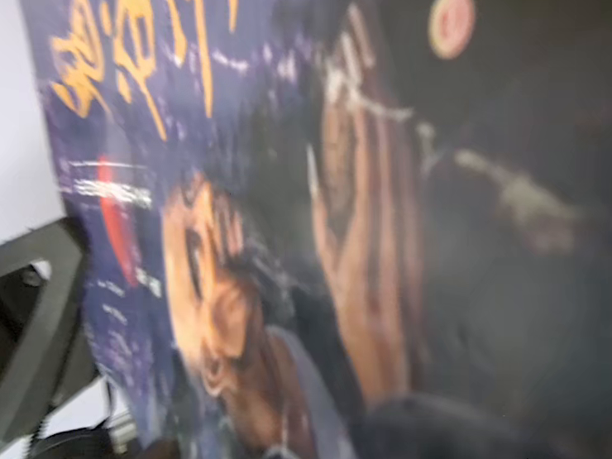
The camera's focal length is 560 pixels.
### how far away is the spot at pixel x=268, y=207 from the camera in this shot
9.8 centimetres

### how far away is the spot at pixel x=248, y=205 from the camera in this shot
10.3 centimetres

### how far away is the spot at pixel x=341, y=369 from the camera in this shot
9.6 centimetres

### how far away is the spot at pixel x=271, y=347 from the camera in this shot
11.3 centimetres

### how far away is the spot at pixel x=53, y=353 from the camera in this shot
20.9 centimetres

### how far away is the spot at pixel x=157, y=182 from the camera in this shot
14.0 centimetres

